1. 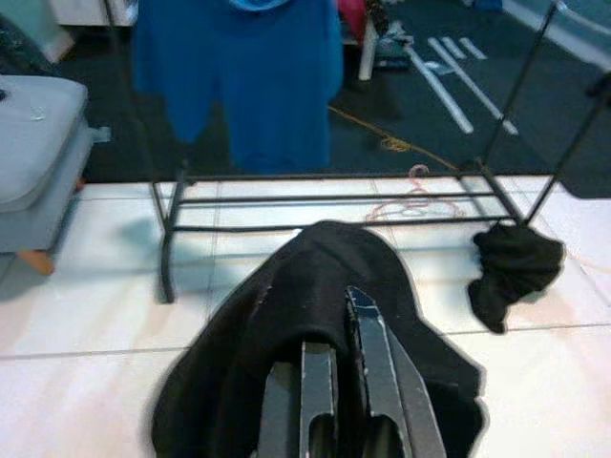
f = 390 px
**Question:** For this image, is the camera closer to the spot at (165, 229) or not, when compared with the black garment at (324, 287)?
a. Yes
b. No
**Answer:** b

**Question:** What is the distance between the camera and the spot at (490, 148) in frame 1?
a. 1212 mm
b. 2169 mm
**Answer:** a

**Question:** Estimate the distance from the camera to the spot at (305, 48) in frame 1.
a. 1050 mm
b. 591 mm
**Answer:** b

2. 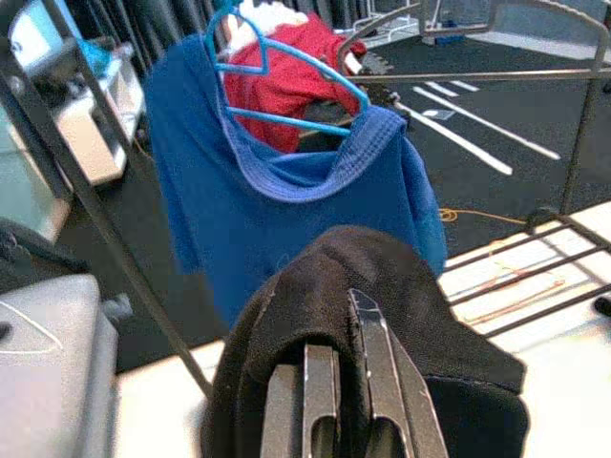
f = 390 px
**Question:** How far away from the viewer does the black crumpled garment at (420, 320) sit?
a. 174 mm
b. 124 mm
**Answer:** b

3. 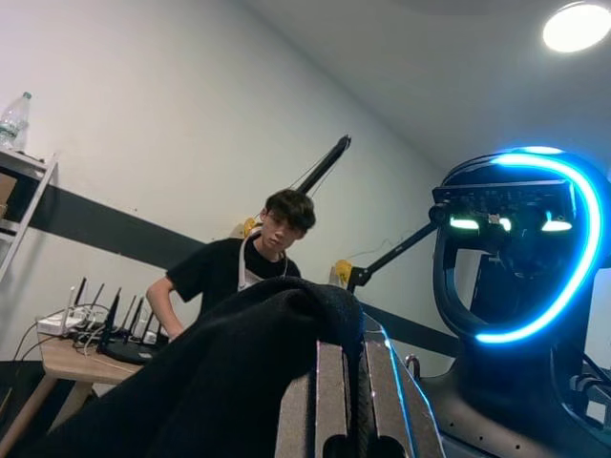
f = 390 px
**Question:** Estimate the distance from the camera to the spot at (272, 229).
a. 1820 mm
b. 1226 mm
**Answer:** b

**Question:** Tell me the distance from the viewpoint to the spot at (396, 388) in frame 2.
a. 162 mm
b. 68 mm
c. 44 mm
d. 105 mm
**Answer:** b

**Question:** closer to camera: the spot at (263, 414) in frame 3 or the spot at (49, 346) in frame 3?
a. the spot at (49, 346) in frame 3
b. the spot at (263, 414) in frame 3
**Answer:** b

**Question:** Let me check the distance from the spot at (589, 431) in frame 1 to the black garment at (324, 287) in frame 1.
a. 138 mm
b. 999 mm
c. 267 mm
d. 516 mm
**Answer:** b

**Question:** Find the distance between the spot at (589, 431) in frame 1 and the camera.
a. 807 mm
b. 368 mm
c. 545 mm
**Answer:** a

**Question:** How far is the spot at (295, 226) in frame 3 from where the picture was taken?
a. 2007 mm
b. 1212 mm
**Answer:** b

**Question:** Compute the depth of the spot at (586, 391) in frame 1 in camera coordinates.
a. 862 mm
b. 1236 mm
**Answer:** a

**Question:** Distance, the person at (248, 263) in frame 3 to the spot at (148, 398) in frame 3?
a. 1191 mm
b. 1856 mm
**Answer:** a

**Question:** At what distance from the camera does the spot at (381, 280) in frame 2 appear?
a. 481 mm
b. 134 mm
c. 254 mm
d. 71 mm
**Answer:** b

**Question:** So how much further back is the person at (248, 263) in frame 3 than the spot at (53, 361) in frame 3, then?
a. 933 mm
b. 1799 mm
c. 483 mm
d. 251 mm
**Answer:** d

